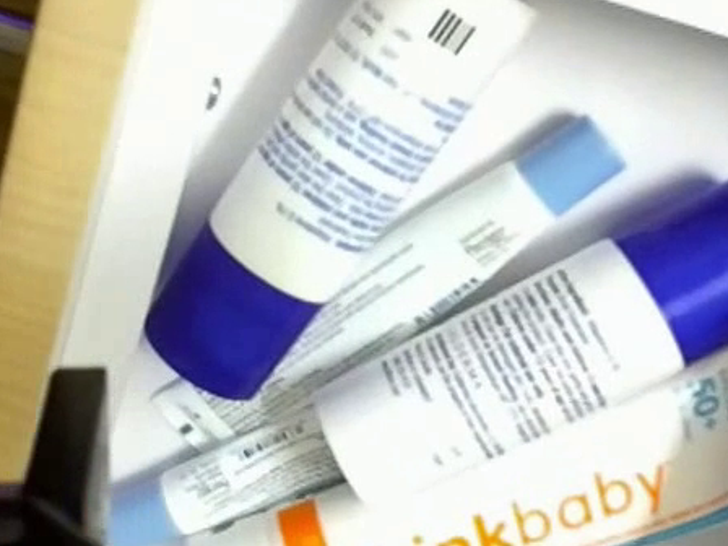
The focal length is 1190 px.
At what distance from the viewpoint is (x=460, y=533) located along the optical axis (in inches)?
13.06

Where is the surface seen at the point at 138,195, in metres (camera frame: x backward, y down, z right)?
(-0.263, -0.017, -0.050)

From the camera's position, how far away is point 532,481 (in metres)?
0.33

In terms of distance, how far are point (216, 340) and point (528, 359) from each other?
3.03 inches

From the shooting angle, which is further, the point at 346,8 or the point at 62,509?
the point at 346,8

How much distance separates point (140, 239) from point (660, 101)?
5.21 inches

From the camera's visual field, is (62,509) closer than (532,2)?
Yes

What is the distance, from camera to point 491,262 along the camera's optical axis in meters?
0.31

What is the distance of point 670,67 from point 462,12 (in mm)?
64

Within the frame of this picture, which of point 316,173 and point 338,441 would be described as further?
point 338,441

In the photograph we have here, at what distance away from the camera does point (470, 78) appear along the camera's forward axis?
272mm

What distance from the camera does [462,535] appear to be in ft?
1.09

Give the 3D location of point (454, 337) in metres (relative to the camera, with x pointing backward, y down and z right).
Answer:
(-0.306, 0.016, 0.022)

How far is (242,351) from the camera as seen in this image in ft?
0.99

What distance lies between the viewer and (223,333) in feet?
0.98

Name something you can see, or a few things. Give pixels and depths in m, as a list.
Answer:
- thinkbaby tube [511, 524]: 0.332 m

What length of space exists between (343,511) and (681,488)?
0.09 metres

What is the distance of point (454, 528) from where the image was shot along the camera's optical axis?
1.087ft
